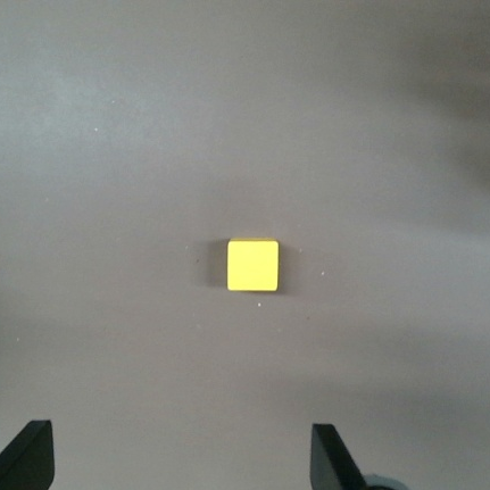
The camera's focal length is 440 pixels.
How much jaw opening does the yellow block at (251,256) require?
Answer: 0.05 meters
